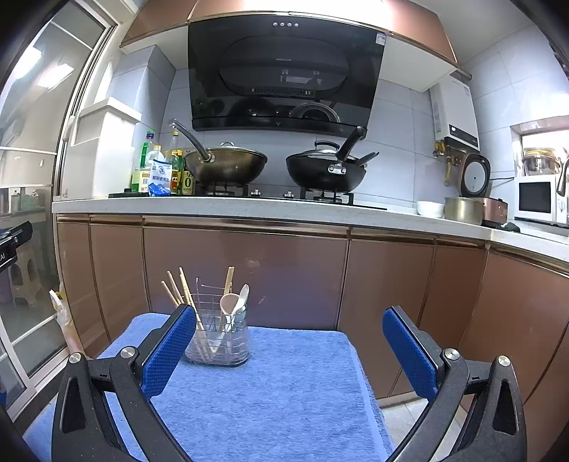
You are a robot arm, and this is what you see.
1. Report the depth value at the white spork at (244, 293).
37.4 cm.
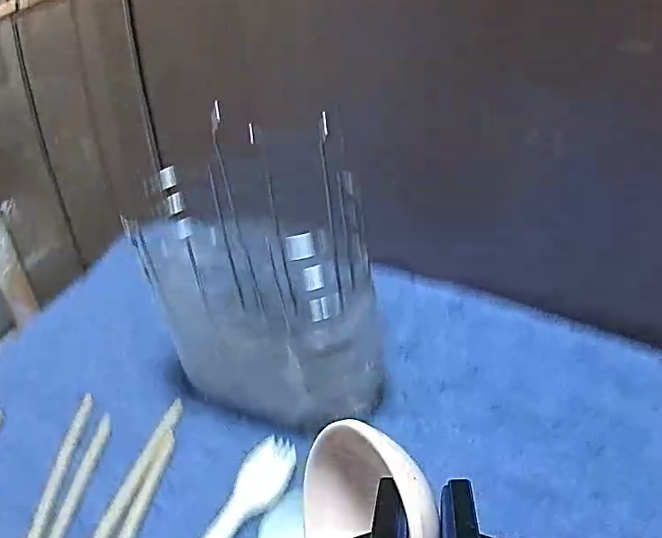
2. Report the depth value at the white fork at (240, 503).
28.0 cm.
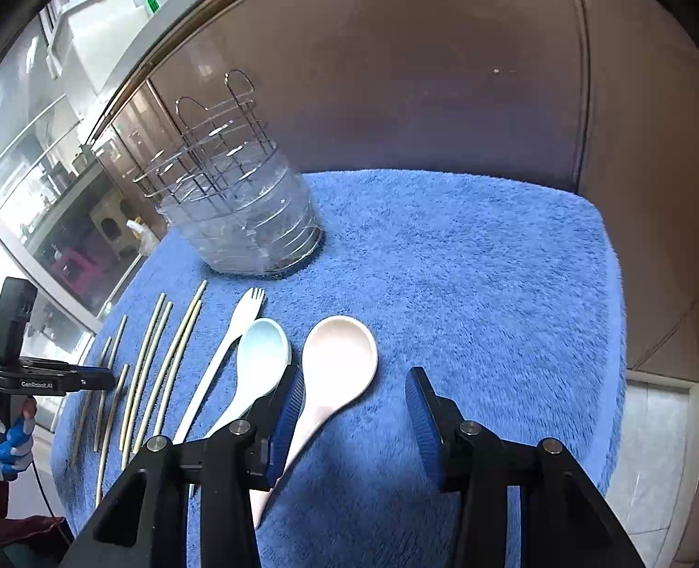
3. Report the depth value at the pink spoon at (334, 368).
15.9 cm.
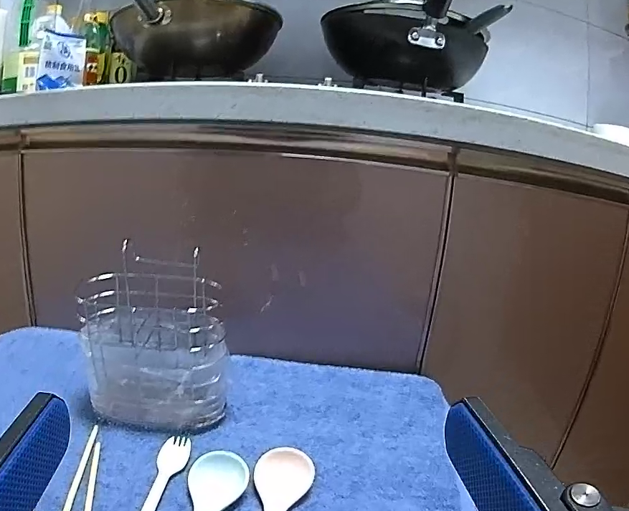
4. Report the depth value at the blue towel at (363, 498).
33.3 cm.
